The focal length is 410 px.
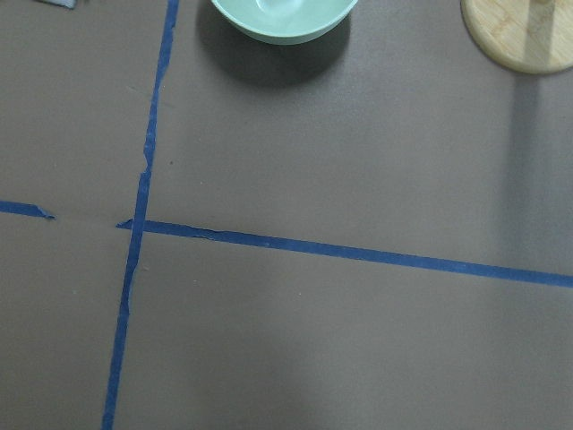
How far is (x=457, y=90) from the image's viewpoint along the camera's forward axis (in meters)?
0.362

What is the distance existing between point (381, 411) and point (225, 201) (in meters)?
0.224

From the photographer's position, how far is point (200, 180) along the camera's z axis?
1.182 ft

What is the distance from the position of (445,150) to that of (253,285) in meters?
0.203

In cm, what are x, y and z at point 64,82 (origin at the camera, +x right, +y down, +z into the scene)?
(-19.6, -11.5, 36.3)

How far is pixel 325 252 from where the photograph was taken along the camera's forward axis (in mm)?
358

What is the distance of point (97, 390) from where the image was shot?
354 mm

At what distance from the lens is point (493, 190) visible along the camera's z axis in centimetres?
35.8

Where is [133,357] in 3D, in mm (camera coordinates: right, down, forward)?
(-132, 124, 355)

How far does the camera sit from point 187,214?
359 millimetres

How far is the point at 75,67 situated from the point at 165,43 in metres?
0.082

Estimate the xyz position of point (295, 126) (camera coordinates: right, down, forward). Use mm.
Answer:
(6, -76, 362)

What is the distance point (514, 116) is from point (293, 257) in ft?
0.751

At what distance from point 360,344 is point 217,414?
0.136 meters

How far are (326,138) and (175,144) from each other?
131mm

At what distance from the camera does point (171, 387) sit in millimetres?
355

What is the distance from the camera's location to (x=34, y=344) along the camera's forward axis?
0.355 m

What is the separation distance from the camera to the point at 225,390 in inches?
13.95
